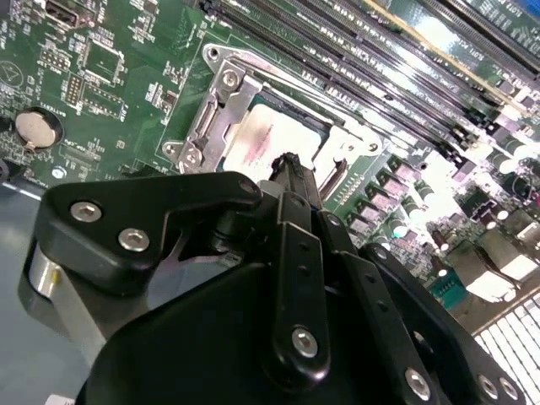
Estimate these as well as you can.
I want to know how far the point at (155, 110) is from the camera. 17.4 centimetres
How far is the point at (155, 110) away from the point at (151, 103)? 0.4 centimetres
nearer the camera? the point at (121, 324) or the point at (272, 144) the point at (121, 324)
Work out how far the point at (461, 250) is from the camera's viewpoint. 21.4 centimetres
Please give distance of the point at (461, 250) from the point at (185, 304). 20.3 centimetres
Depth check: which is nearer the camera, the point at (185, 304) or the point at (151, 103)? the point at (185, 304)
